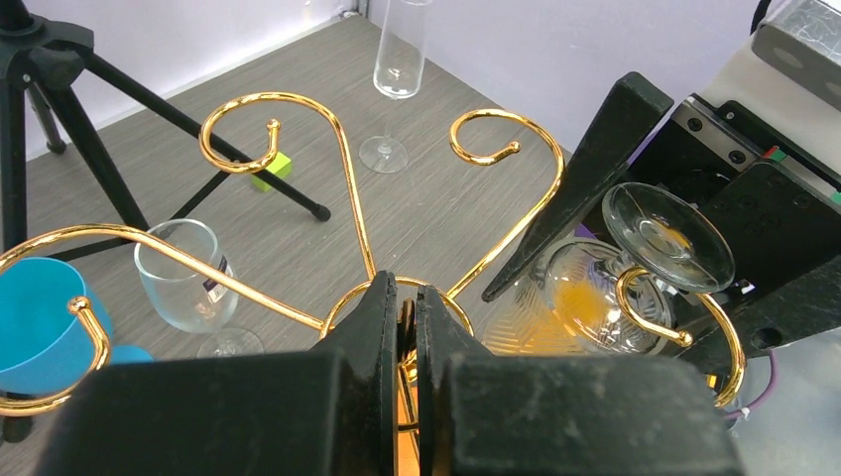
Relative to the gripper, how far over to the left or right is the blue cup? In centimeters, please.
left 29.7cm
